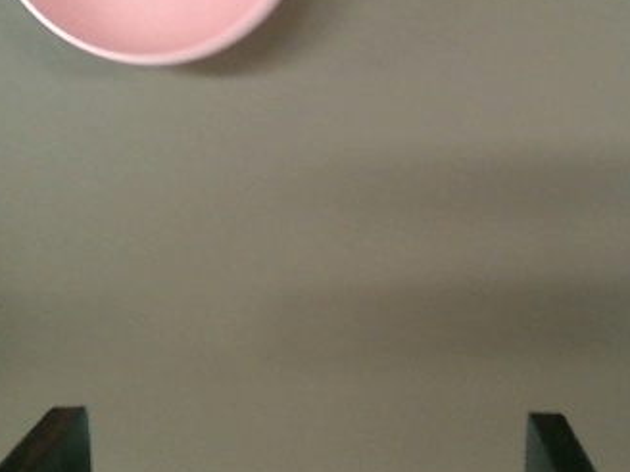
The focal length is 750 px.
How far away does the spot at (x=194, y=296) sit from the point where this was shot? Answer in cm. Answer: Roughly 39.8 cm
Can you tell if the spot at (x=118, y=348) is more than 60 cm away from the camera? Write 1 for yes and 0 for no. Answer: 0
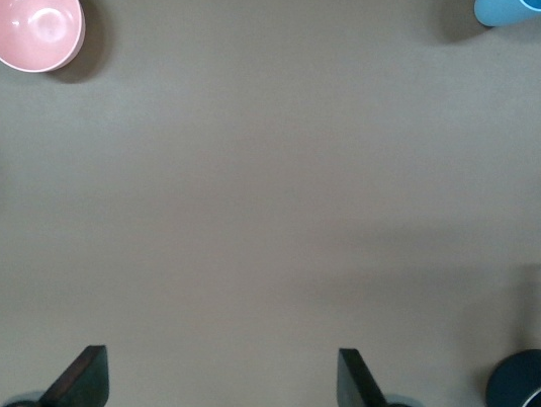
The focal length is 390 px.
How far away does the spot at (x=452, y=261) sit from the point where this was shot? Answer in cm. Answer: Roughly 62.1 cm
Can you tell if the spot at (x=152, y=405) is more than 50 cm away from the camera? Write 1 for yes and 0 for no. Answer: 1
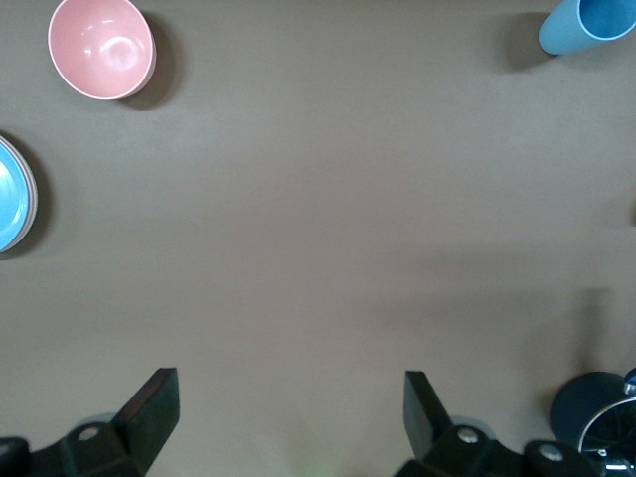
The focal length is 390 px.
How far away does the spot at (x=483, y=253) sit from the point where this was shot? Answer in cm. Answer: Roughly 60.0 cm
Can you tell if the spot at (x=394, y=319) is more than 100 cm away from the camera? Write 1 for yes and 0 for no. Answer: 0
